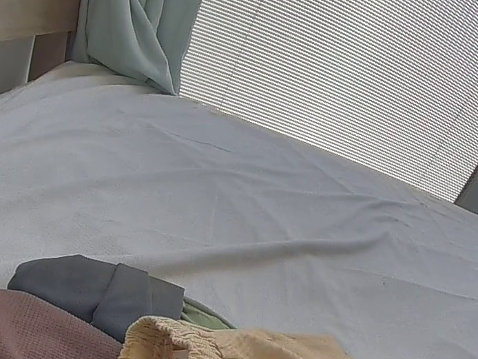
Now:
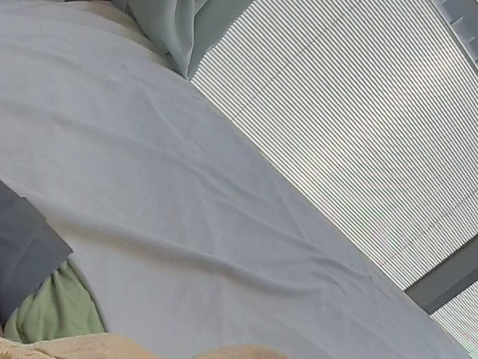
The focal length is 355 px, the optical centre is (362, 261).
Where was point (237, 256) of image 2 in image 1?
[308, 232]
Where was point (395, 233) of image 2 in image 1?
[417, 151]
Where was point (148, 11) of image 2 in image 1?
[112, 51]
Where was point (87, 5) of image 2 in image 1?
[54, 74]
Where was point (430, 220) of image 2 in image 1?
[454, 128]
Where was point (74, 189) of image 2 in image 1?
[148, 237]
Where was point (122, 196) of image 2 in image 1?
[189, 224]
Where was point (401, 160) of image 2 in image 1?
[405, 82]
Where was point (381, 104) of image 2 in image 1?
[365, 37]
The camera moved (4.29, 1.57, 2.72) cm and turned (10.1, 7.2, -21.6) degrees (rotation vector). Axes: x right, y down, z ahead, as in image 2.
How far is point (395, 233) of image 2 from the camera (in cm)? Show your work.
Same point in image 1: (417, 151)
Lens distortion: small
With the camera's turn undone = (417, 151) rotated by (-10.1, -7.2, 21.6) degrees = (395, 235)
Shift in y = 235 - 233 = 2 px, too small to triangulate
Depth ≈ 145.4 cm
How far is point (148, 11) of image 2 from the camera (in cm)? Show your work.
Same point in image 1: (112, 51)
Lens distortion: too large to triangulate
Depth ≈ 72.3 cm
